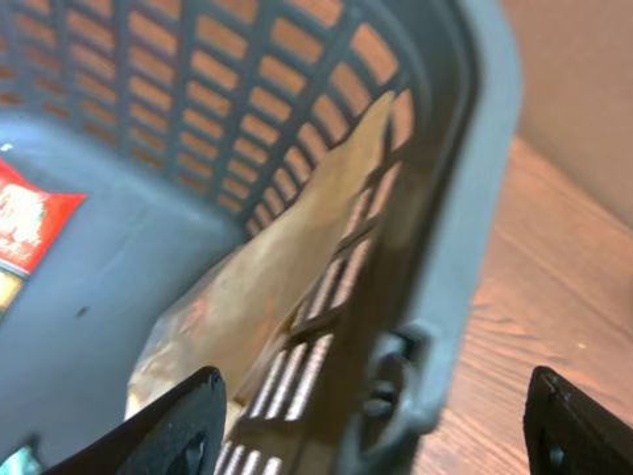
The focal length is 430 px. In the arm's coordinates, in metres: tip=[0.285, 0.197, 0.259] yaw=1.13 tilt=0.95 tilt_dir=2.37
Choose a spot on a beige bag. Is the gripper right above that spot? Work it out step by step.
Beige bag: pixel (223, 329)
Where the gripper would land: (362, 390)
Offset right in the picture ≈ -0.023 m
Offset up in the picture ≈ 0.028 m
Picture right, in the arm's axes = (cos(yaw), sin(yaw)) = (cos(1.13), sin(1.13)) = (0.427, 0.904)
Picture up, in the arm's axes = (-sin(yaw), cos(yaw)) = (-0.904, 0.427)
Move = offset right × picture right + offset up × picture up = -0.023 × (0.427, 0.904) + 0.028 × (-0.904, 0.427) = (-0.035, -0.009) m
New position = tip + move = (0.285, 0.197) + (-0.035, -0.009) = (0.250, 0.188) m
Distance to move = √((-0.035)² + (-0.009)²) = 0.036 m
Lined up (within 0.02 m)? 0.036 ≥ 0.02, so no
